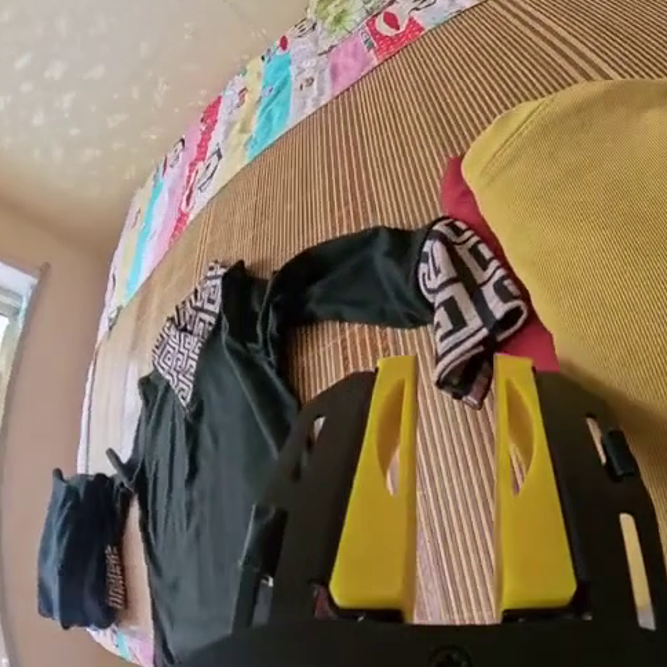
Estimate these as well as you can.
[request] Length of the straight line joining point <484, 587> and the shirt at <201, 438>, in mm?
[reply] They're about 420 mm apart.
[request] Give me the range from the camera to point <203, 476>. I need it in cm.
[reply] Roughly 49.7 cm from the viewpoint.
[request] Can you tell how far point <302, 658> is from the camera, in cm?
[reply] It's about 4.4 cm away.
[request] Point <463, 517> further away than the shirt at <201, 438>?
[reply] no
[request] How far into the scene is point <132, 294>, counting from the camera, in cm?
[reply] Roughly 108.9 cm.
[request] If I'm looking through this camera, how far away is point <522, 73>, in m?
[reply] Close to 0.361 m.
